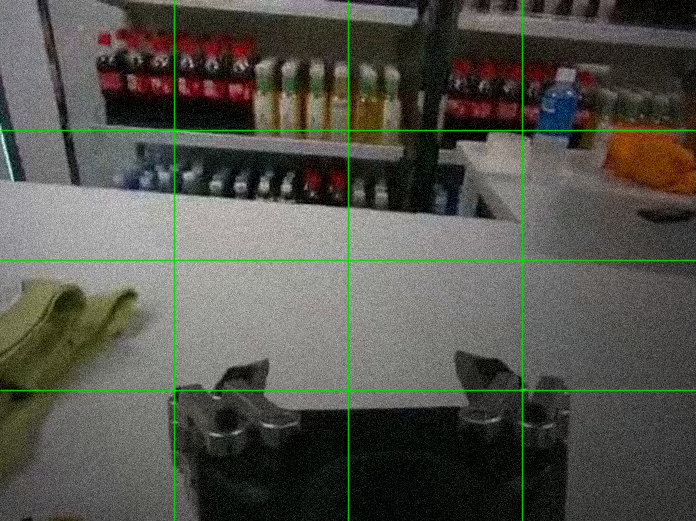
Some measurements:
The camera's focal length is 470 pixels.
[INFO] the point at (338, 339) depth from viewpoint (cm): 40.1
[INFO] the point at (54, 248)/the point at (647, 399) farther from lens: point at (54, 248)
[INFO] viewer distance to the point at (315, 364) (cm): 36.7
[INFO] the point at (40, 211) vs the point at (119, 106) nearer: point at (40, 211)
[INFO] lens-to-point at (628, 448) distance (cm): 30.8
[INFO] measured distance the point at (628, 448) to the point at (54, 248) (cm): 56.7
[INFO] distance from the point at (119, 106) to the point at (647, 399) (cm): 145.7
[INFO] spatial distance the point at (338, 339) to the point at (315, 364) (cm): 4.1
